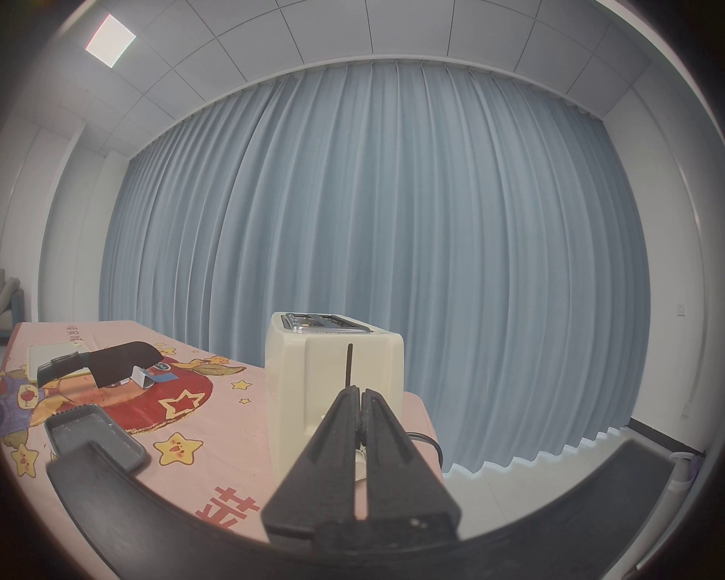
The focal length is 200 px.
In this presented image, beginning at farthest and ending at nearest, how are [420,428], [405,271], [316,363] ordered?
[405,271]
[420,428]
[316,363]

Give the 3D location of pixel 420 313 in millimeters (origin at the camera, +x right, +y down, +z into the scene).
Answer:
(260, 108, 859)

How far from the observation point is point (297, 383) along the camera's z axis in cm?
13.7

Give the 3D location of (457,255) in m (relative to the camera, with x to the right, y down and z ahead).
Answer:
(0.437, -0.162, 0.852)

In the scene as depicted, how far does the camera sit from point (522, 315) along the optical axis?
2.603ft

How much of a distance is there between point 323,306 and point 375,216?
0.47 m

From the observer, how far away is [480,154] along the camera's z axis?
2.806 feet

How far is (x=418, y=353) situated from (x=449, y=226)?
2.001 ft

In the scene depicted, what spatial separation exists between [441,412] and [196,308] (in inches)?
60.16

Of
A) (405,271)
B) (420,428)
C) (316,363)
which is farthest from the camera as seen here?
(405,271)

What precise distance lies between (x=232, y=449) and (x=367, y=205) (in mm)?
926

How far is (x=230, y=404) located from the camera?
258 mm

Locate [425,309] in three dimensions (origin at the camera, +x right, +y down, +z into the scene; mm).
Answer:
(280, 86, 858)

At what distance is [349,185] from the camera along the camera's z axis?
2.952 ft

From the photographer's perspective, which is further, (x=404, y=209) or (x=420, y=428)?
(x=404, y=209)

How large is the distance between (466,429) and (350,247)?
108.0 centimetres

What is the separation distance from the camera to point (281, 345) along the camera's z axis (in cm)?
14.4

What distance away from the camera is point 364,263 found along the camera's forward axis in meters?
0.84

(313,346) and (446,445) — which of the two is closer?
(313,346)

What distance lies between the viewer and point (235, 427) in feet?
0.68

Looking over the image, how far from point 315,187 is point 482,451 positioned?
166.6 cm

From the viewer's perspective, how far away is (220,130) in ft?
3.53
